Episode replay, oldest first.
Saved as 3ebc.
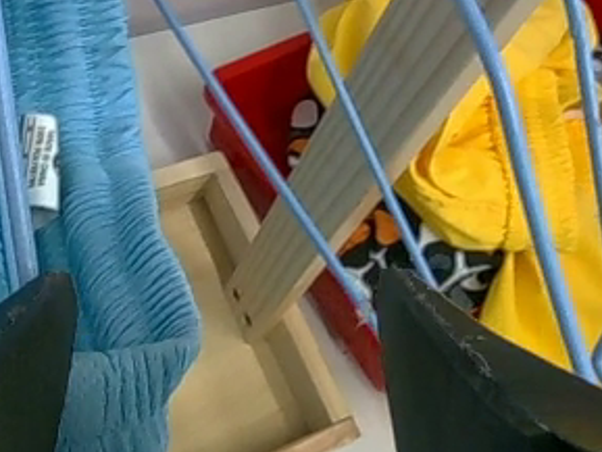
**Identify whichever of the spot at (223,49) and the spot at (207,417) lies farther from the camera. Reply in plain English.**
The spot at (223,49) sits farther back.

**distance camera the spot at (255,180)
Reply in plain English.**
24.5 in, roughly.

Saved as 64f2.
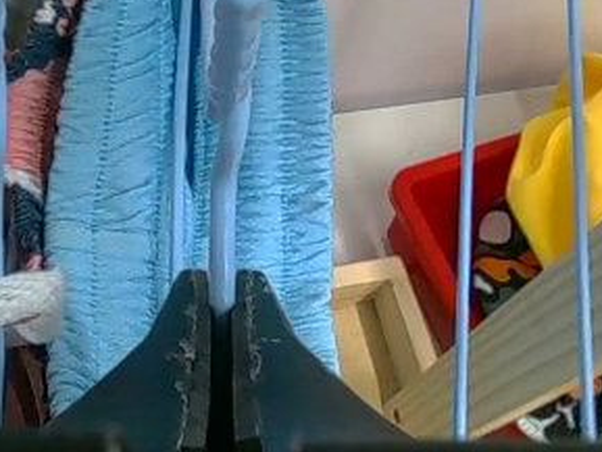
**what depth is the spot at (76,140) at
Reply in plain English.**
6.5 in.

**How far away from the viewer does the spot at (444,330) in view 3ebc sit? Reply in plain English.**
Looks like 4.5 in.

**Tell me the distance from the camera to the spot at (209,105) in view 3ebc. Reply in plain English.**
25.4 in from the camera.

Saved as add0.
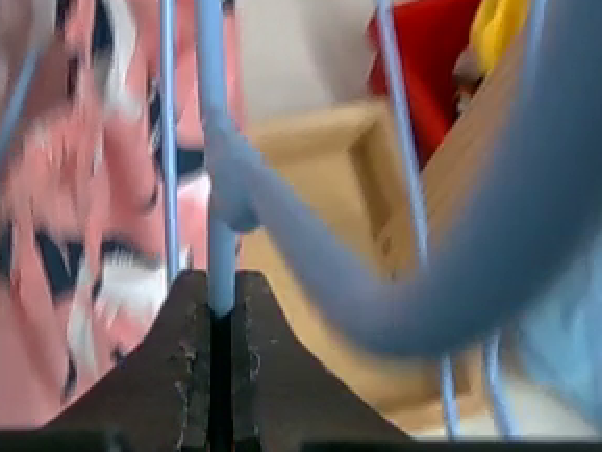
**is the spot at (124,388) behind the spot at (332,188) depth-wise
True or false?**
false

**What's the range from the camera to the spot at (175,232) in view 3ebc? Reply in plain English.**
It's roughly 24.9 in from the lens.

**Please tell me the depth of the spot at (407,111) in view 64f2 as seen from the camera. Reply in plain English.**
Close to 28.1 in.

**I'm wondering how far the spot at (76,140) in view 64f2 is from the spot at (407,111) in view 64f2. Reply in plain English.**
The distance is about 22.6 in.

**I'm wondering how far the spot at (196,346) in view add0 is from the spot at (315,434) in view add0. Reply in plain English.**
The distance is about 1.2 in.

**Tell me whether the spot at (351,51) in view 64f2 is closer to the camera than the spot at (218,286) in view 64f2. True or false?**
false

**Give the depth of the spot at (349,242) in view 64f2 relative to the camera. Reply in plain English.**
Looks like 25.4 in.

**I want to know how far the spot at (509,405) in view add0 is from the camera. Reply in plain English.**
Estimated at 23.2 in.

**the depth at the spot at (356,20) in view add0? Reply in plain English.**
27.7 in or so.

